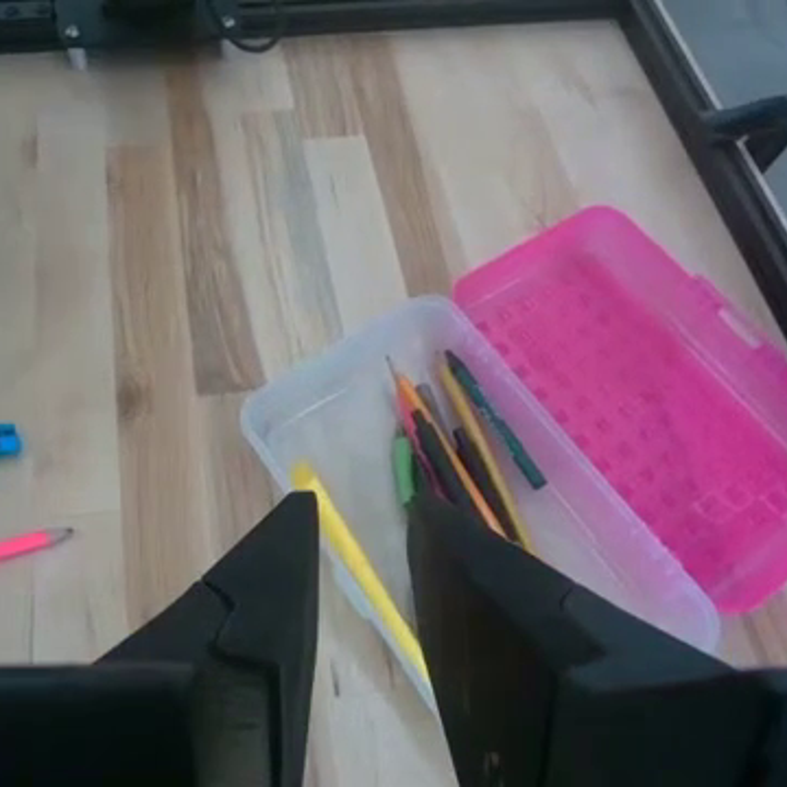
fingertips to the yellow pencil located at column 357, row 562 under 10 centimetres? Answer yes or no. -> No
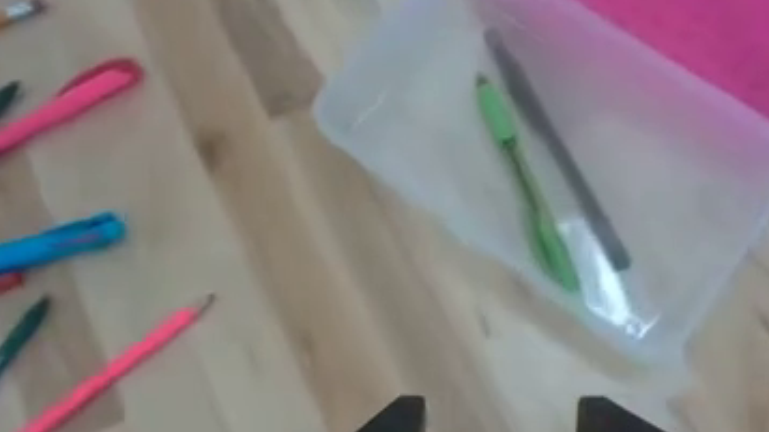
fingertips to the green pen located at column 520, row 181 under 20 centimetres? Answer yes or no. -> No
